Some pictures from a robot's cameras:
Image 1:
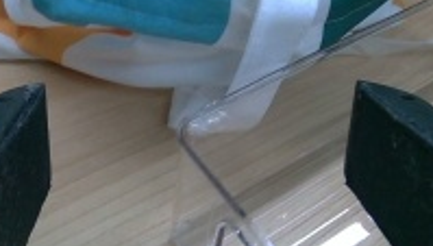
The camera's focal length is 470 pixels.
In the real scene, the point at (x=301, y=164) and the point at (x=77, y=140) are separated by 12.4 centimeters, point to point.
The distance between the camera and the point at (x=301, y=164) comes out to 26.8 centimeters.
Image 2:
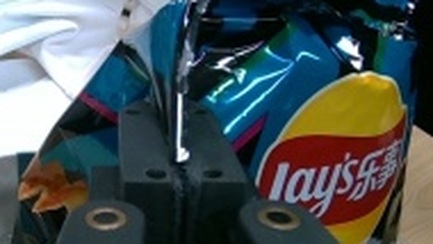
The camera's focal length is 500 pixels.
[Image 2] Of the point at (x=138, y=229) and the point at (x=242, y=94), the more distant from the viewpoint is the point at (x=242, y=94).
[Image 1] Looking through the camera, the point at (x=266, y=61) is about 19.5 centimeters away.
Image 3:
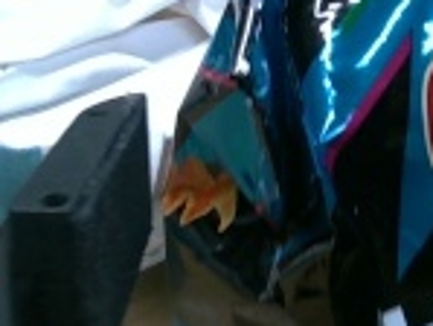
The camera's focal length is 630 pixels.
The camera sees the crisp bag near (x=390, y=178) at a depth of 11.0 centimeters.
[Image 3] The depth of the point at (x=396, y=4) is 11.1 centimeters.
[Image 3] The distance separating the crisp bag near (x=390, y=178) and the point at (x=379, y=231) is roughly 0.9 centimeters.
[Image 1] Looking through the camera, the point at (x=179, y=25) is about 19.9 centimeters away.
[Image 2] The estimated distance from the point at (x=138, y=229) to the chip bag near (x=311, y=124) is 8.0 centimeters.
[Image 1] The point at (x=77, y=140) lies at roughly 25.7 centimeters from the camera.
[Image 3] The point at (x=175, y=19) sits 39.2 centimeters from the camera.
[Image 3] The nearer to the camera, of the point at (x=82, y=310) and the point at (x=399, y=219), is the point at (x=82, y=310).
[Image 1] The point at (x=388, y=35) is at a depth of 25.4 centimeters.
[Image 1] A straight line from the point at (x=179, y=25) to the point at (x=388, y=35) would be 11.7 centimeters long.
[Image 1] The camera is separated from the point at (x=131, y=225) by 22.7 centimeters.
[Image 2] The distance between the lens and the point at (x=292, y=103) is 13.4 centimeters.
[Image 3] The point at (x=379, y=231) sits 10.9 centimeters from the camera.
